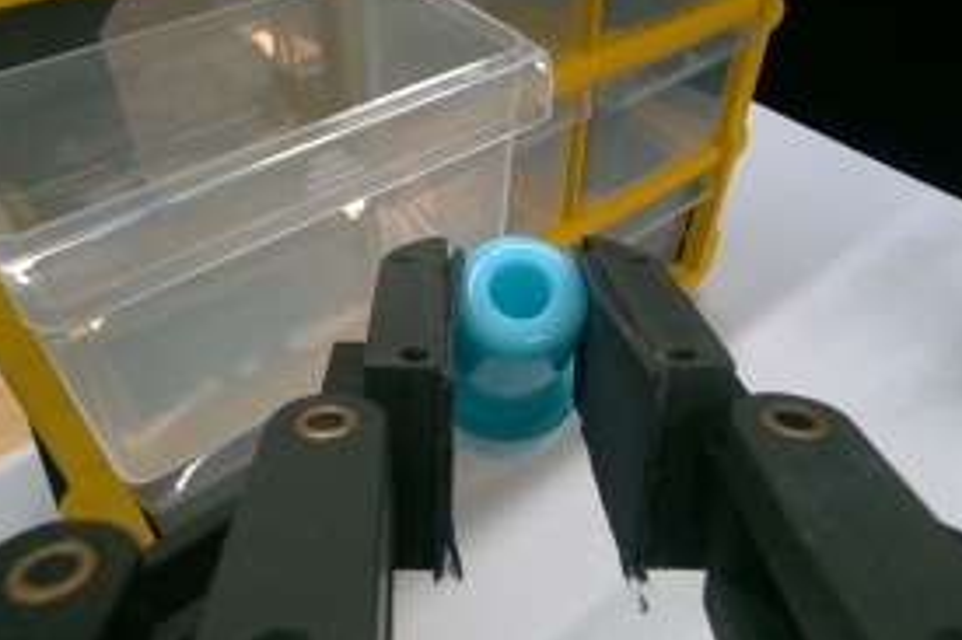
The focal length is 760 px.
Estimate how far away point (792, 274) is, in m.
0.54
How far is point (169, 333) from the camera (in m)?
0.16
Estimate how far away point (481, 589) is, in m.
0.37
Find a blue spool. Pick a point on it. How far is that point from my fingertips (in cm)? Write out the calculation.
Where the fingertips would meet: at (499, 309), depth ≈ 11.4 cm
Blue spool: at (519, 344), depth ≈ 9.5 cm
Ahead = object depth − fingertip depth = 9.5 − 11.4 = -1.9 cm
Right of the fingertips ≈ 0.1 cm
Down from the fingertips ≈ 0.3 cm
Distance = √(ahead² + right² + down²) = √((-1.9)² + 0.1² + 0.3²) = 1.9 cm
